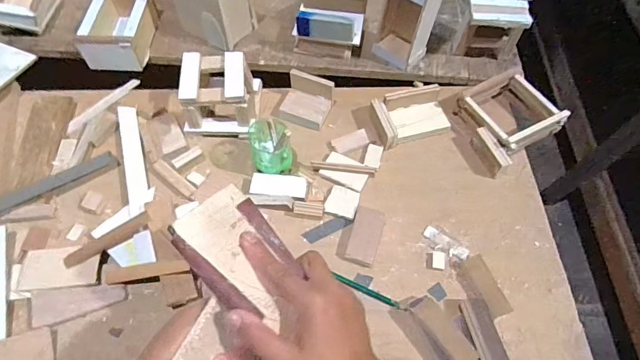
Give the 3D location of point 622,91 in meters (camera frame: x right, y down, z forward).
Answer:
(0.977, -0.285, 1.300)

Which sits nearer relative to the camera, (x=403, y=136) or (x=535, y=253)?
(x=535, y=253)

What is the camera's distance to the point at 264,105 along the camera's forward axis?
665 mm

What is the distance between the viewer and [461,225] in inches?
21.92

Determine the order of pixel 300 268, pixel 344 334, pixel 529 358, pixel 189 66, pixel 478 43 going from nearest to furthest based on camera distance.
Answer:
pixel 344 334 → pixel 300 268 → pixel 529 358 → pixel 189 66 → pixel 478 43

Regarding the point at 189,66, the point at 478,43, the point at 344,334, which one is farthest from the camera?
the point at 478,43

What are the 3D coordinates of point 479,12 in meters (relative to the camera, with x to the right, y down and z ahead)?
(0.252, -0.265, 0.636)

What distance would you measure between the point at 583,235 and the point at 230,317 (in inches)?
59.48

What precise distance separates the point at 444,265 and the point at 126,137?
1.628ft

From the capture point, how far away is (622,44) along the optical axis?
130.9cm

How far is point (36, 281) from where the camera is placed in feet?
1.61

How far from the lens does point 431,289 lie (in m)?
0.51

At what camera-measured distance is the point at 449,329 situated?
46.6 cm

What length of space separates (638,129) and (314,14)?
1.13 metres

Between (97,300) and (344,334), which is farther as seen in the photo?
(97,300)

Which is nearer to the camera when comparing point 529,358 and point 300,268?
point 300,268

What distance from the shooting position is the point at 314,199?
0.57 m

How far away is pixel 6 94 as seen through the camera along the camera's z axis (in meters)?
0.64

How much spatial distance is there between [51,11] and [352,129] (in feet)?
1.95

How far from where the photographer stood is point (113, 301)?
1.634ft

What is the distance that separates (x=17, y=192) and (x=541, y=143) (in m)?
1.69

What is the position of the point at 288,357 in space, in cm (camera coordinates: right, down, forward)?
(-2.5, 13.8, 31.3)

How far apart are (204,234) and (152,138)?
334 millimetres
